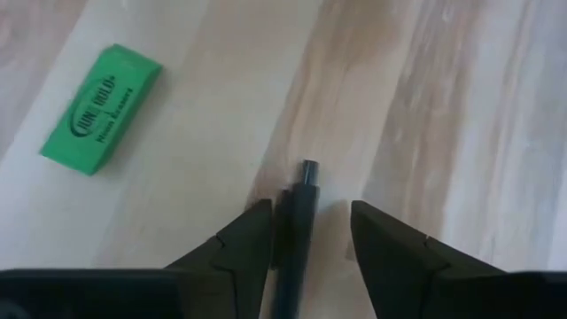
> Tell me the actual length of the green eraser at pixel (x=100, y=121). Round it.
about 5 cm
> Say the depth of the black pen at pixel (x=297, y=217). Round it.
about 11 cm
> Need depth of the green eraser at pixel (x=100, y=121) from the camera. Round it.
about 10 cm
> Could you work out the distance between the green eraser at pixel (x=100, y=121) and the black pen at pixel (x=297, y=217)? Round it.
about 8 cm
